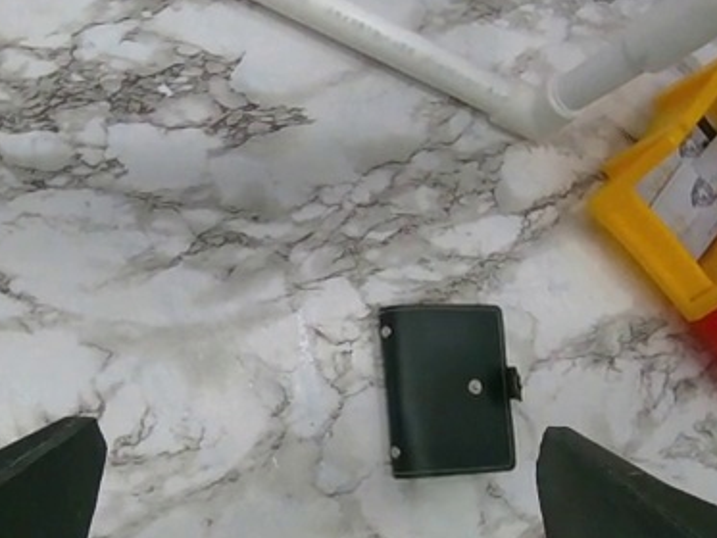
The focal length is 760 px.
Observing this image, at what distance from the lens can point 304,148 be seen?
0.480m

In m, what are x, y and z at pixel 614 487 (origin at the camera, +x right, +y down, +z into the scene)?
(0.037, 0.031, 0.106)

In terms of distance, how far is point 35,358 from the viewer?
383 millimetres

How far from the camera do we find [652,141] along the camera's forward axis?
1.728 ft

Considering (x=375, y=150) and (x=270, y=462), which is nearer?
(x=270, y=462)

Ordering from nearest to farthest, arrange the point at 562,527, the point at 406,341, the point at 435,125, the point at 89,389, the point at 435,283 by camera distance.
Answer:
the point at 562,527, the point at 89,389, the point at 406,341, the point at 435,283, the point at 435,125

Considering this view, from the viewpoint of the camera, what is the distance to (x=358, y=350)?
460 millimetres

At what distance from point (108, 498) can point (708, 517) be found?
1.132ft

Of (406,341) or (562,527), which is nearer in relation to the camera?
(562,527)

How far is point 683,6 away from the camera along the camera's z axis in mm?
419

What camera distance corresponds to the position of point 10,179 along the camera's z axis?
1.315ft

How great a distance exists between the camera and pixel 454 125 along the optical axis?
1.751ft

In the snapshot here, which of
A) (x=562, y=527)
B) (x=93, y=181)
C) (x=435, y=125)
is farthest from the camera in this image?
(x=435, y=125)

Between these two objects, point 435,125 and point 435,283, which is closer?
point 435,283

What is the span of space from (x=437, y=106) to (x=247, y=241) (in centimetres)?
17.4

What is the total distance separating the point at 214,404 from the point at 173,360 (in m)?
0.033

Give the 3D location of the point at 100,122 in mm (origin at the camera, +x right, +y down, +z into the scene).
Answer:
(-145, -82, 430)

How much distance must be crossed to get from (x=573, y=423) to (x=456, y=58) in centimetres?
25.8

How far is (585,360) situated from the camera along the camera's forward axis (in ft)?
1.746

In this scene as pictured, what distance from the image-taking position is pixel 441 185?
0.517 metres

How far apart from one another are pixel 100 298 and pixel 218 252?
0.072 meters

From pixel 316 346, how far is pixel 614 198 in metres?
0.235

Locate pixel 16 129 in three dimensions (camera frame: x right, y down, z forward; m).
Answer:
(-0.184, -0.074, 0.409)
